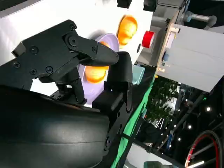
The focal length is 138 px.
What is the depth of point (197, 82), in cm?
238.0
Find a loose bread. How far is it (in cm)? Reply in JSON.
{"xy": [126, 27], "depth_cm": 41.9}
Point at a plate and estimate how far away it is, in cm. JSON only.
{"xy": [108, 39], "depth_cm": 36.1}
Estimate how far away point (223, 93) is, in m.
3.848
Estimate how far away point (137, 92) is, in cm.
113.6
